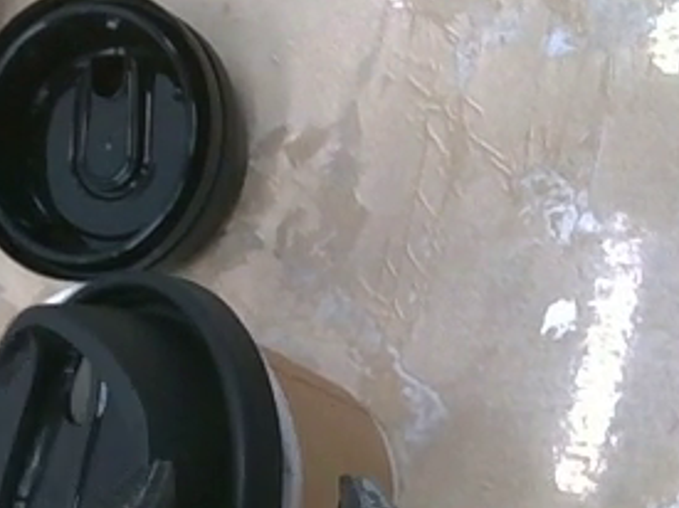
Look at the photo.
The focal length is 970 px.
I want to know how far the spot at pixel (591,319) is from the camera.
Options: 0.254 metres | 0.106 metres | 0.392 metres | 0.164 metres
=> 0.254 metres
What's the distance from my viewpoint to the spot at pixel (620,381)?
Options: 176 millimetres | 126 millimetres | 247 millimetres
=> 247 millimetres
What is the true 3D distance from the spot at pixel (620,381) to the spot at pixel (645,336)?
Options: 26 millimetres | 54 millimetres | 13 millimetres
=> 13 millimetres
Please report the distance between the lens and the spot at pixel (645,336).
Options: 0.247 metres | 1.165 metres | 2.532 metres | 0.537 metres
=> 0.247 metres
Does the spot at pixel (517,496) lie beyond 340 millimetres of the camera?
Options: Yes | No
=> No
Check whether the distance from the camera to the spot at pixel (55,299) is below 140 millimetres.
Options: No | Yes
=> No
